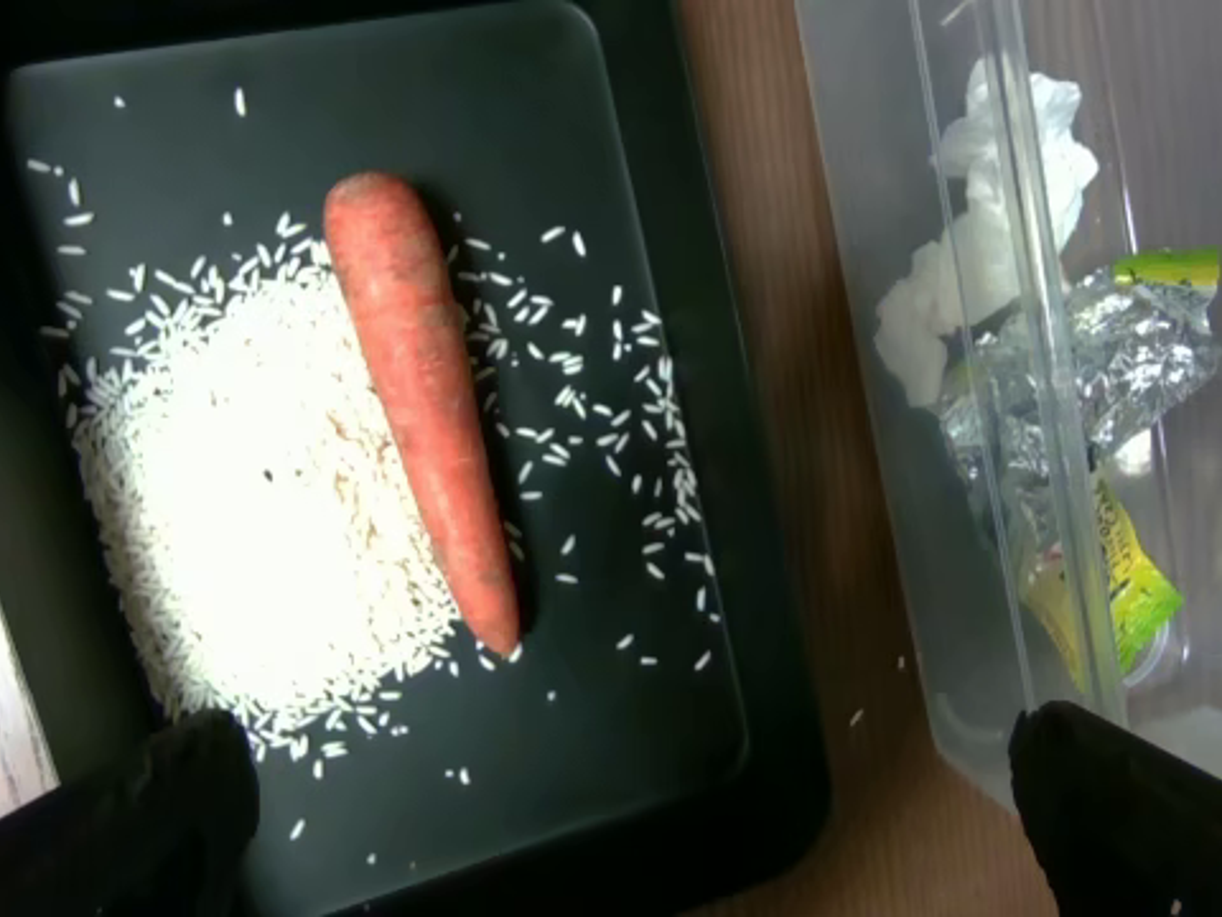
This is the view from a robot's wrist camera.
[request] As seen in the frame, should the black tray at x=640, y=801 be carried up or down to reach the carrot?
(A) down
(B) up
[reply] B
[request] Toward which side of the frame must the black tray at x=640, y=801 be moved to get to the carrot? Select left or right.
(A) right
(B) left
[reply] B
